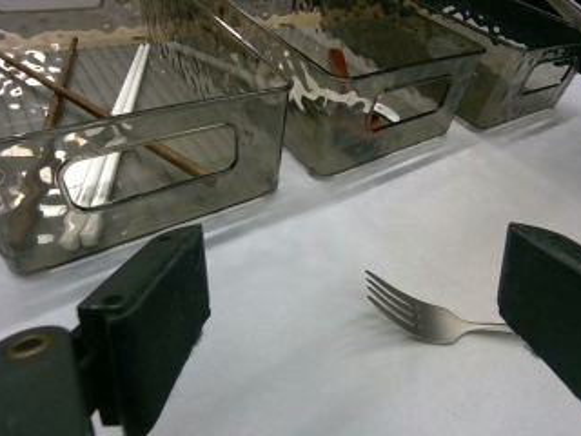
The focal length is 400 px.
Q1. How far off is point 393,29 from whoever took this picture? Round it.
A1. about 38 centimeters

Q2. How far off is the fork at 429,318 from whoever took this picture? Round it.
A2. about 20 centimeters

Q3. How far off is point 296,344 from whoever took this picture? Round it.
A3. about 19 centimeters

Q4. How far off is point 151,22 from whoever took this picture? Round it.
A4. about 37 centimeters

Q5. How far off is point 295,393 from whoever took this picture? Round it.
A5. about 17 centimeters

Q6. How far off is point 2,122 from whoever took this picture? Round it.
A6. about 28 centimeters

